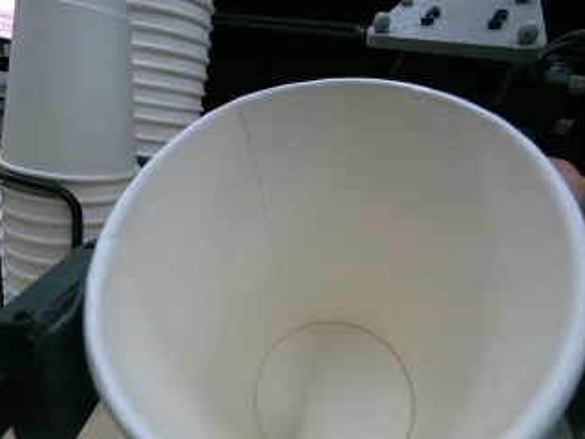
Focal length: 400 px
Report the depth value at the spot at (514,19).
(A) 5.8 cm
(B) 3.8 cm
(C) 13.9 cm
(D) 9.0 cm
C
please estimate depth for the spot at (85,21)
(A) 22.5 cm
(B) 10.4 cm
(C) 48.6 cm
A
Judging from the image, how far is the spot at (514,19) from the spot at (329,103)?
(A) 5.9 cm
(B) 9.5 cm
B
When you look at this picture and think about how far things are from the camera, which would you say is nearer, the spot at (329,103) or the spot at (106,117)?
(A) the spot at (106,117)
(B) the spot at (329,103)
B
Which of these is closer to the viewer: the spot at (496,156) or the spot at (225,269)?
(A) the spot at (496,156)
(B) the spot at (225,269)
A
